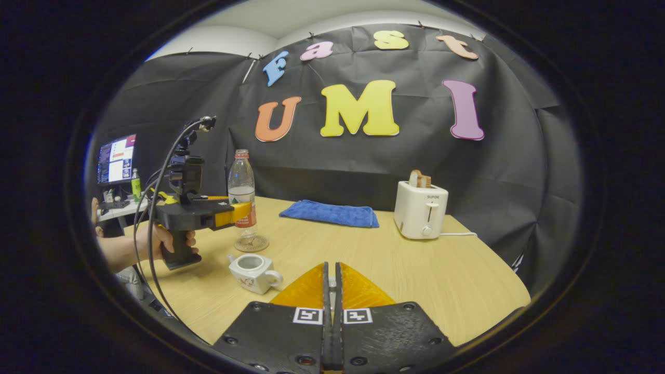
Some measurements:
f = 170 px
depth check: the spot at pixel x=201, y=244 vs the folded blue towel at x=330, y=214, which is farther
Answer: The folded blue towel at x=330, y=214
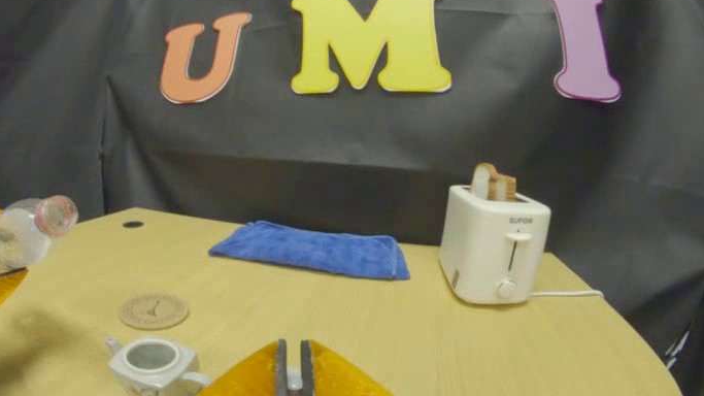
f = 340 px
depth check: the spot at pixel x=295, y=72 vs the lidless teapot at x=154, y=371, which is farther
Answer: The spot at pixel x=295, y=72
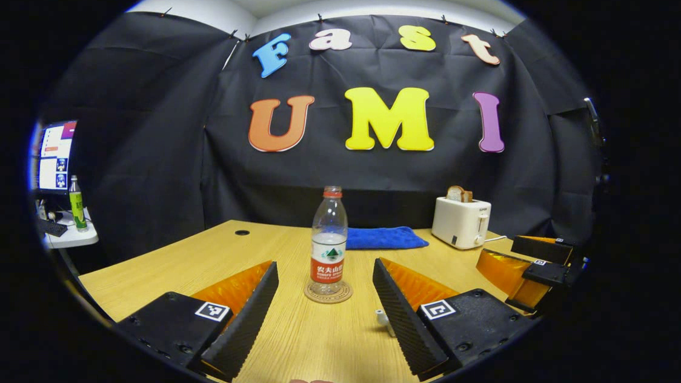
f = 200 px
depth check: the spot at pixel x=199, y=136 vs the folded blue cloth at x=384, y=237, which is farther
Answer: The spot at pixel x=199, y=136
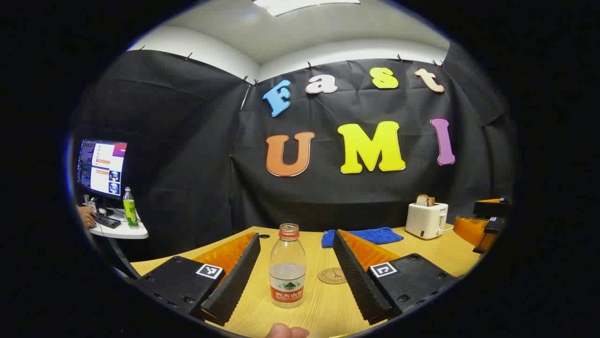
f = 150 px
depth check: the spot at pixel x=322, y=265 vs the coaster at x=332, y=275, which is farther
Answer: The spot at pixel x=322, y=265
